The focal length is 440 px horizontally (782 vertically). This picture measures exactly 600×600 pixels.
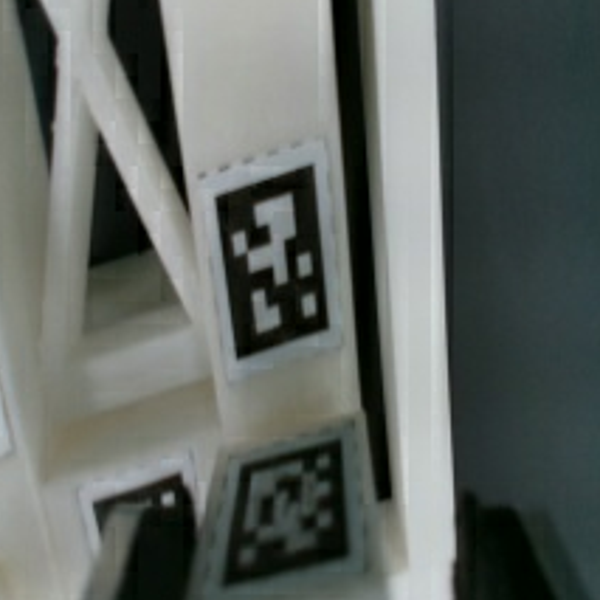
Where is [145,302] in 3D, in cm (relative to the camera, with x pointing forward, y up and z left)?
(11.2, 0.0, 3.9)

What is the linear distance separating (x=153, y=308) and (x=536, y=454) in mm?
194

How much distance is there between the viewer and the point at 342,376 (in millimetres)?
95

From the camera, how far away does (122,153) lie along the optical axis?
0.093 metres

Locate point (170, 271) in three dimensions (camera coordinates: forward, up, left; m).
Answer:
(0.096, 0.003, 0.028)

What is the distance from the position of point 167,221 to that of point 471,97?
14.0 cm

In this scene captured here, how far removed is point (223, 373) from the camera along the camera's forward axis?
0.093m

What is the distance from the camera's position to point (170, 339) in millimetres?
100

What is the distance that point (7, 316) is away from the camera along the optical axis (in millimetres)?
91

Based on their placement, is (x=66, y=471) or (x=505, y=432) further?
(x=505, y=432)

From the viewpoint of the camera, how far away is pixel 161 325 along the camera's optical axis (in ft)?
0.337

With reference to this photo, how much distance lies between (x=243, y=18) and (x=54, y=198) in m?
0.046

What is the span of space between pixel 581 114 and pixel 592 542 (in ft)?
0.422

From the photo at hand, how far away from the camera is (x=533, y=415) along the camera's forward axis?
0.216 meters

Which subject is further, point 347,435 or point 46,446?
point 46,446

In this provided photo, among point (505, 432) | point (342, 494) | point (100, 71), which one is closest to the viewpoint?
point (342, 494)

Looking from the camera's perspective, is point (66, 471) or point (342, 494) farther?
point (66, 471)

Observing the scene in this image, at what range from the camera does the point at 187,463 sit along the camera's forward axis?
0.316 feet

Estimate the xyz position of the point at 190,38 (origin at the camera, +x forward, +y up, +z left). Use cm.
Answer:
(8.1, 2.7, 2.0)

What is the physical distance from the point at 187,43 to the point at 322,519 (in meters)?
0.053

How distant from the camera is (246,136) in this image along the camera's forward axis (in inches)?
3.35

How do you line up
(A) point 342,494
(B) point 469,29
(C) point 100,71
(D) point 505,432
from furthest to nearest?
1. (D) point 505,432
2. (B) point 469,29
3. (C) point 100,71
4. (A) point 342,494
